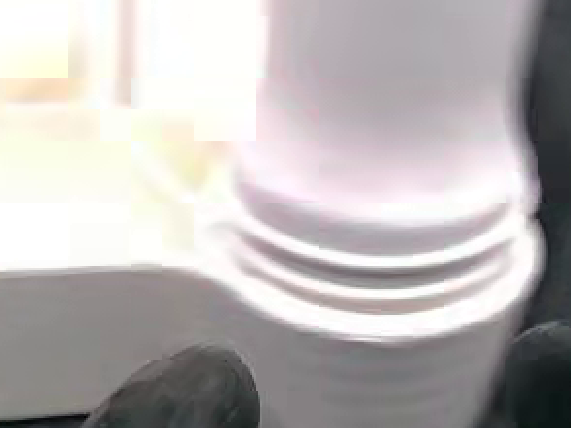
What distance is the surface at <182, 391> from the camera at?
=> About 9.0 cm.
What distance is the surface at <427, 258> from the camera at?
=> About 8.9 cm.
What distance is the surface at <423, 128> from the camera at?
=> About 8.9 cm.
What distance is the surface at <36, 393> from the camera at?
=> About 11.4 cm.
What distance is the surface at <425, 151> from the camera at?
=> About 9.0 cm.
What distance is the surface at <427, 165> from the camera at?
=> About 9.0 cm.
